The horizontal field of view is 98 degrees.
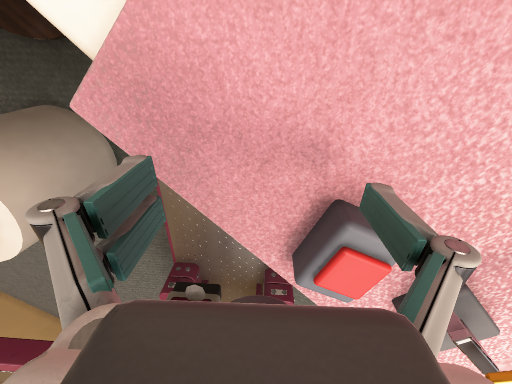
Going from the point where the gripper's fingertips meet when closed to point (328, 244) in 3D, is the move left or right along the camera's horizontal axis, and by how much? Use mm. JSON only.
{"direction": "right", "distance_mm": 53}

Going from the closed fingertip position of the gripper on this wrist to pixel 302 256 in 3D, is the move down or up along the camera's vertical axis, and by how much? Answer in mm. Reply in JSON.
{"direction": "down", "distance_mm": 57}

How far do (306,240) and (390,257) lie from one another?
0.067m

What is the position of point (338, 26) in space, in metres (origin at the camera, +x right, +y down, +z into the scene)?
(0.048, -0.096, 0.129)

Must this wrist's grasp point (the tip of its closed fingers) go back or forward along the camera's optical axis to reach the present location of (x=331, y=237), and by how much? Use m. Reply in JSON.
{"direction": "forward", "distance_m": 0.037}

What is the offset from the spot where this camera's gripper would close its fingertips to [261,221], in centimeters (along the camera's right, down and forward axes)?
(0.3, 2.6, 7.1)

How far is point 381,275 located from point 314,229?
0.199ft

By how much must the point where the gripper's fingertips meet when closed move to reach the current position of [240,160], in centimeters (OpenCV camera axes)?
(-1.5, -2.5, 4.2)

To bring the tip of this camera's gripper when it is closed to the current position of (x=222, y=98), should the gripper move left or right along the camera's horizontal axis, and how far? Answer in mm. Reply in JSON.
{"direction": "left", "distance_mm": 25}

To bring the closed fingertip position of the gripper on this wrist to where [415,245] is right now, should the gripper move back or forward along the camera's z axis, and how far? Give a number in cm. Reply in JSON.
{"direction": "back", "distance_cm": 4.5}

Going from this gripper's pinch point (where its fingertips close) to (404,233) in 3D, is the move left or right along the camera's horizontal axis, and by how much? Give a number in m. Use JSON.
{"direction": "right", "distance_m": 0.060}

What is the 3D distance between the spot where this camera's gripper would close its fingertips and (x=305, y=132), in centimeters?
6.1

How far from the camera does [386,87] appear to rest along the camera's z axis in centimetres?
14.3

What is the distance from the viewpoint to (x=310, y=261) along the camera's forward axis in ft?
0.607

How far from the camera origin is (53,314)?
5.688ft

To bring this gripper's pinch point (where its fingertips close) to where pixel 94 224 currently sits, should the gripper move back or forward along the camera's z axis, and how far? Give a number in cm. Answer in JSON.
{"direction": "back", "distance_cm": 4.6}

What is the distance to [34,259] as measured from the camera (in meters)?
1.413

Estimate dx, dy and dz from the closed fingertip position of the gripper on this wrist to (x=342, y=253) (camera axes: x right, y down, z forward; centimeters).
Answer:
(6.1, 4.4, 3.1)

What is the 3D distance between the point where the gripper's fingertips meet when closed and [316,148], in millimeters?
63

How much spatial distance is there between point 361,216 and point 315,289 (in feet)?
0.249
